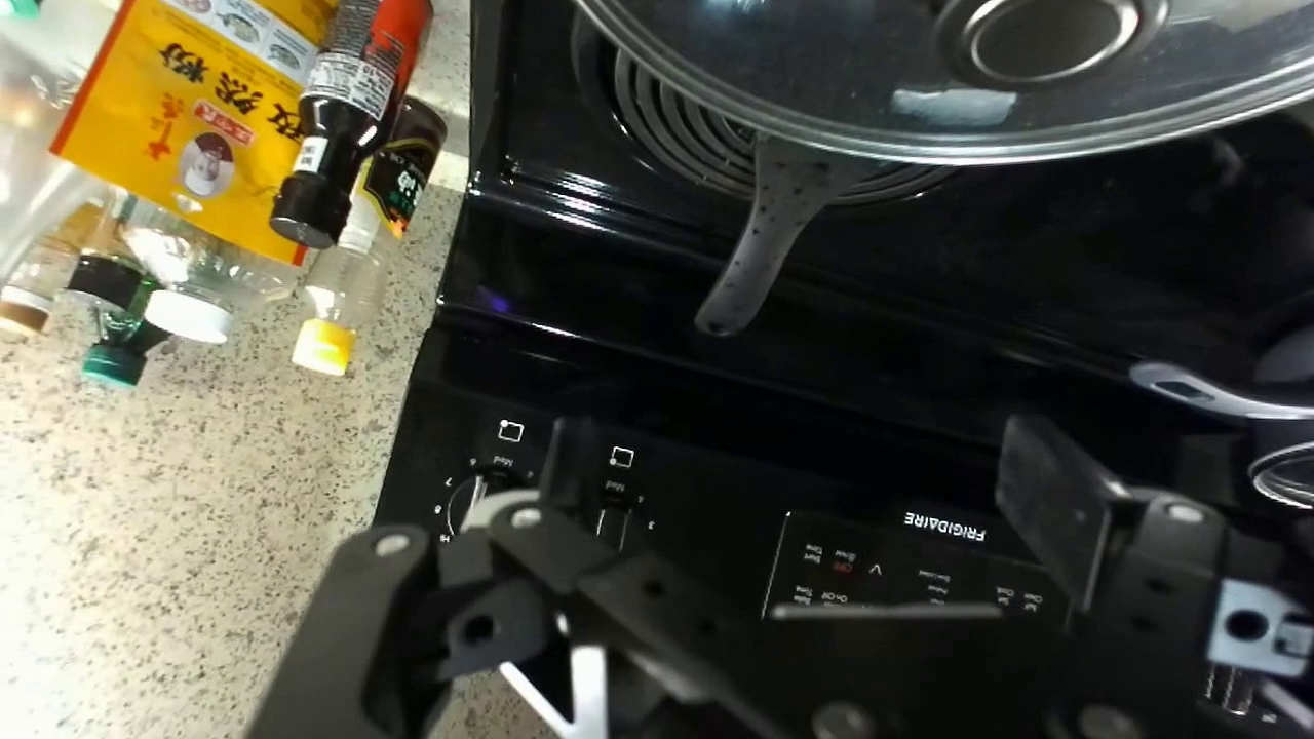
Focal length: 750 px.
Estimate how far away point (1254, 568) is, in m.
0.112
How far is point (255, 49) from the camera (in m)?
0.409
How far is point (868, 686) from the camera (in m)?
0.076
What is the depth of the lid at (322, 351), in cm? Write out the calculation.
Physical span ≈ 3.4 cm
Edges: (316, 370), (332, 323)
Span in pixels = √((332 − 316)² + (370 − 323)²) = 50 px
Depth = focal length × physical span ÷ span in pixels = 750 × 3.4 ÷ 50 = 51.0 cm
